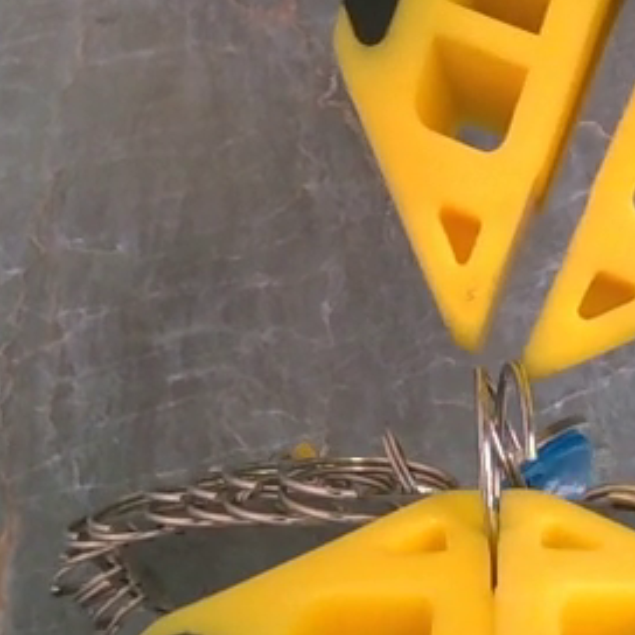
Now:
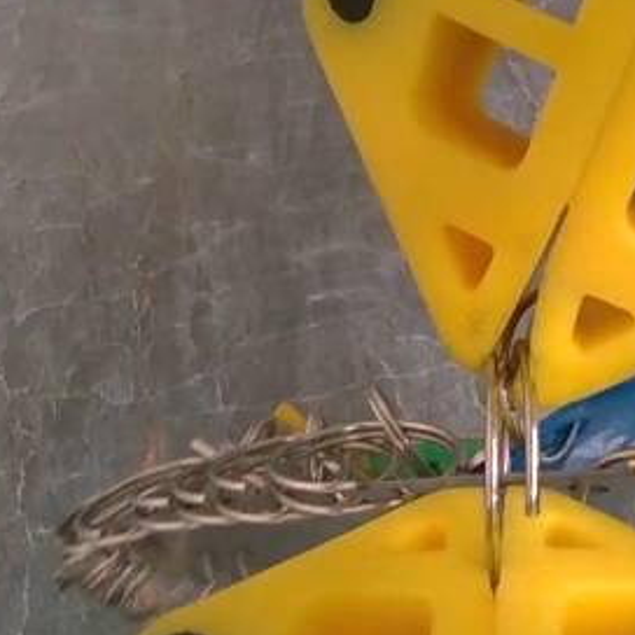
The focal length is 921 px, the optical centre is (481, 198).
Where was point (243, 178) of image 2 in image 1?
[111, 267]
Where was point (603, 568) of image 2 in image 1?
on the gripper
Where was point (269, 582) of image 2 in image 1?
on the gripper
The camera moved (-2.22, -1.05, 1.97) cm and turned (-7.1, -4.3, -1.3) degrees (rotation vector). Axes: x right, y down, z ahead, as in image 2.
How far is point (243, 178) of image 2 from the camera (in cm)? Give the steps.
In image 1: (111, 267)
Lens distortion: small
With the camera's turn undone = (111, 267) rotated by (7.1, 4.3, 1.3) degrees = (189, 145)
Shift in x = 189 - 243 = -54 px
Pixels from centre = 189 - 481 = -292 px
Depth = (focal length · move right - pixels from centre · move ahead) / shift = (921 · (-2.22) - (-292) · 1.97) / (-54) = (-2044.62 - (-575.24)) / (-54) = -1469.38 / (-54) = 27.2 cm
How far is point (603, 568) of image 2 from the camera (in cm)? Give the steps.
In image 1: it moves with the camera, so can't triangulate
Estimated depth ≈ 7.4 cm
